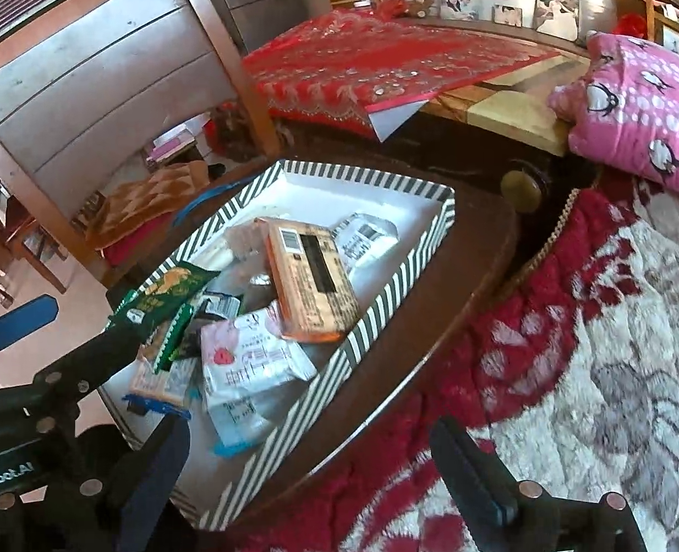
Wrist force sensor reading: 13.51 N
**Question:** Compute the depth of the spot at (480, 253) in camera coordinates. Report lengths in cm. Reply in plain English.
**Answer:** Estimated at 28.6 centimeters.

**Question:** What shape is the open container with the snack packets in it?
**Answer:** Rectangular

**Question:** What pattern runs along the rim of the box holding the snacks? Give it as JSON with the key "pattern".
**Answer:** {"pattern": "stripes"}

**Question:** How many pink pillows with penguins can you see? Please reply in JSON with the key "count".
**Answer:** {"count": 1}

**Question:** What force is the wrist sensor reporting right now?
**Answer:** 13.51 N

